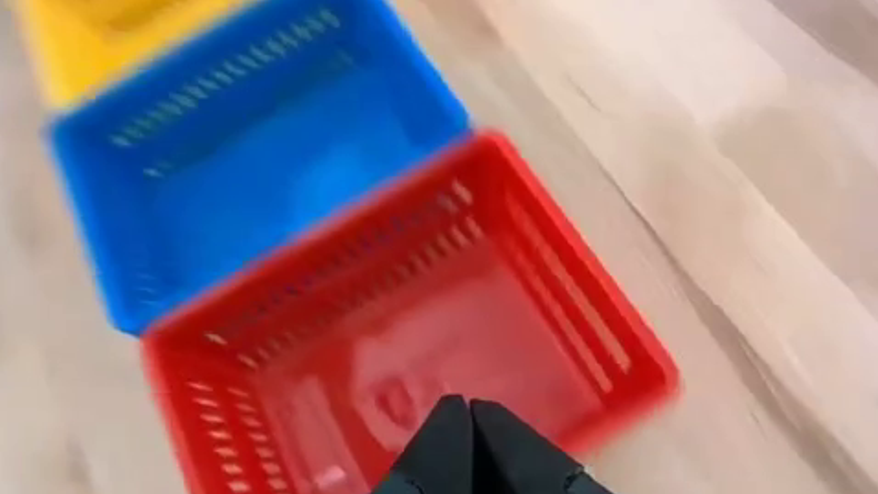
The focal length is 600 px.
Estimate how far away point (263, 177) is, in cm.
29.9
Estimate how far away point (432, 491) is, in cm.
6.9
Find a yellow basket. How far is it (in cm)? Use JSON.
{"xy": [101, 24], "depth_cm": 32.8}
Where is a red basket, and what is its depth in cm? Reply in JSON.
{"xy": [445, 294], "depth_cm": 26.2}
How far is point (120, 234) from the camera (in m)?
0.26
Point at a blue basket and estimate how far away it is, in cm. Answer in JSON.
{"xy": [298, 103], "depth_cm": 30.1}
